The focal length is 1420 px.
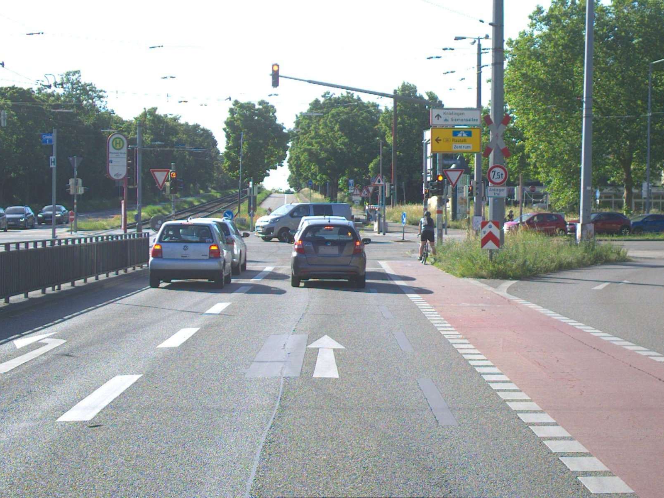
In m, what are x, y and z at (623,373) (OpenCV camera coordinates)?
(3.03, 1.28, 14.70)

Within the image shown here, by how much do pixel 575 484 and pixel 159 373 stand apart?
6363 mm

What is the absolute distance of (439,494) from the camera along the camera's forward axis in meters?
8.14

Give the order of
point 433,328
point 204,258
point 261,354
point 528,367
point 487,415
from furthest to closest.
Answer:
point 204,258
point 433,328
point 261,354
point 528,367
point 487,415

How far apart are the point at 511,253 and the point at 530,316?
16596 mm

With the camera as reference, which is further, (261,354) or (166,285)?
(166,285)

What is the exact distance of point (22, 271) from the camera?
22727 millimetres

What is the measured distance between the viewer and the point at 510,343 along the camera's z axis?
18.0 meters

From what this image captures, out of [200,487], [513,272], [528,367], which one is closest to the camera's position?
[200,487]

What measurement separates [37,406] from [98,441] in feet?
6.72

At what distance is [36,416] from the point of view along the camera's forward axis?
11035mm

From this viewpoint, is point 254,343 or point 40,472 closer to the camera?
point 40,472

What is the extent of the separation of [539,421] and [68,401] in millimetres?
3954

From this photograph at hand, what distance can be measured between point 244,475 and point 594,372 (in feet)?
22.8

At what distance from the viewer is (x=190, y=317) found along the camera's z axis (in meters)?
22.0

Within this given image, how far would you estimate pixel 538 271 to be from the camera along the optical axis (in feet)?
128

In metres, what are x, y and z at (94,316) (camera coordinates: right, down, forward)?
(-3.59, 1.02, 21.61)

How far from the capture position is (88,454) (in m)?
9.31

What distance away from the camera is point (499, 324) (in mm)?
21556

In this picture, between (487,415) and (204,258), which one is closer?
(487,415)

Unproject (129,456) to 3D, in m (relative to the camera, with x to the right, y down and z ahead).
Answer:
(-1.31, 1.33, 9.20)

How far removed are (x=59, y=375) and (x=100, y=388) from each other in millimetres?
1174

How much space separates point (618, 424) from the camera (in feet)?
36.1
